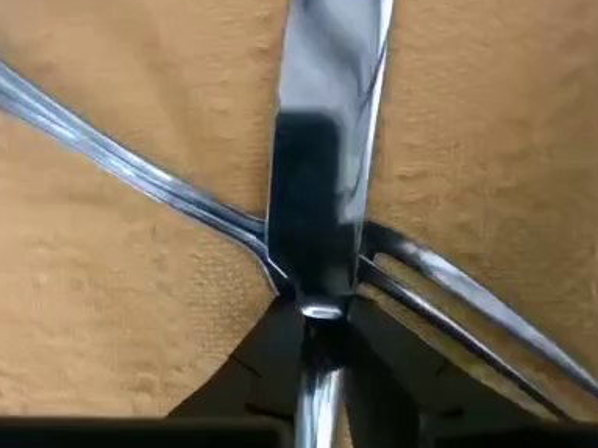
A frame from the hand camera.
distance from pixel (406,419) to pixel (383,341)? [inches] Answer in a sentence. The 3D distance between pixel (406,419) and pixel (383,341) comes to 0.8 in.
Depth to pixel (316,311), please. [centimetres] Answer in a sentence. The camera sees pixel (316,311) at a depth of 10.3 cm.
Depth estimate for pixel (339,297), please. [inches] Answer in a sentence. Pixel (339,297) has a depth from the camera of 4.1 in.
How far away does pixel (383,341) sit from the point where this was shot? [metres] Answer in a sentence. Relative to the camera, pixel (383,341) sits at a depth of 0.084 m.
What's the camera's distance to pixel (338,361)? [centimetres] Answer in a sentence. Along the camera's viewing axis, pixel (338,361) is 9.6 cm out.
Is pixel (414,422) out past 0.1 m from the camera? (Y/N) N
